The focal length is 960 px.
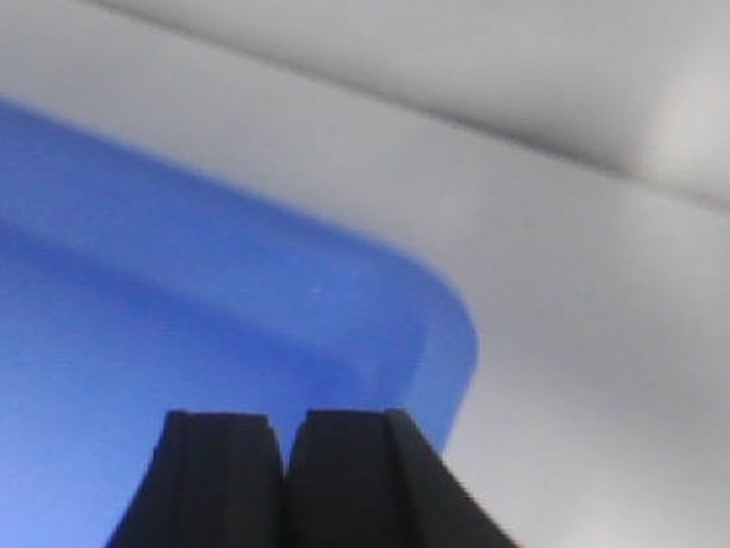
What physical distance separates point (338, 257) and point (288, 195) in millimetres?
75

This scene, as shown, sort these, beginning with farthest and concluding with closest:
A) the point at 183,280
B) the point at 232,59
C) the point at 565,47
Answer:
1. the point at 232,59
2. the point at 565,47
3. the point at 183,280

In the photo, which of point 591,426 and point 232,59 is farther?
point 232,59

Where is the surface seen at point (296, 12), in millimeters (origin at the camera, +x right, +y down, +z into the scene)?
(-30, -114, 410)

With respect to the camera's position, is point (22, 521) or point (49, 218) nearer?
point (22, 521)

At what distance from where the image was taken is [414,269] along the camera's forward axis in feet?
0.92

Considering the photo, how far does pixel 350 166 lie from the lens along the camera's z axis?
0.37 meters

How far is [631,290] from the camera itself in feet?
1.14

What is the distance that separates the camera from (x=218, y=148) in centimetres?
36.3

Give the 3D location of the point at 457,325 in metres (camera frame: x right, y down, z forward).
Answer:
(0.025, 0.014, 0.268)

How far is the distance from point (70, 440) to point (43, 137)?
0.10 m

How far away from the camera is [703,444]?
0.978 ft

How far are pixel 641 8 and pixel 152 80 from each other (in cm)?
19.5

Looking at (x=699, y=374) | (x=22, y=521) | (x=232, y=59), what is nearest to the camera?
(x=22, y=521)

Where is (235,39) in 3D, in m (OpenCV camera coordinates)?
(-0.058, -0.107, 0.427)

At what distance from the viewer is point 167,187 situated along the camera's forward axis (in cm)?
28.8

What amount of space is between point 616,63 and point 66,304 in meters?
0.23

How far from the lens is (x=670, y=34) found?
367mm

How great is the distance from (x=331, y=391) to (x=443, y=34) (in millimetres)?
182

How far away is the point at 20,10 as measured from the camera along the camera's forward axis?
41.4 centimetres

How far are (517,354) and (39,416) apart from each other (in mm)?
147

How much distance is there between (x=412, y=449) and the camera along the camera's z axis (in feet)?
0.36
